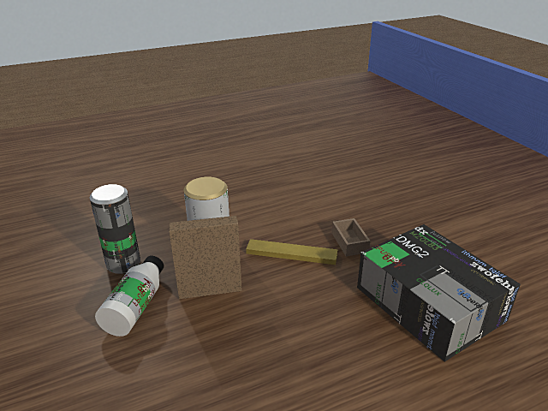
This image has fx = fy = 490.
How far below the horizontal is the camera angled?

Around 32°.

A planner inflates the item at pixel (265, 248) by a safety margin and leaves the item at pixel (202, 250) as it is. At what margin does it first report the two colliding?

Around 3 inches.

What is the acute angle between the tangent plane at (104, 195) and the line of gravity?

Around 90°.

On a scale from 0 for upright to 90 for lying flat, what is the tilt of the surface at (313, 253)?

Around 88°.

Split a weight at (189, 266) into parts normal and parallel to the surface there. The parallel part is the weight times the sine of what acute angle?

Around 90°.

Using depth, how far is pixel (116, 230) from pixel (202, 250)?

Around 6 inches.

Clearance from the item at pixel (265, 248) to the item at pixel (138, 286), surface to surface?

Around 5 inches.

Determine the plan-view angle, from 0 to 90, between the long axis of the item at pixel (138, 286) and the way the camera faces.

Around 14°.

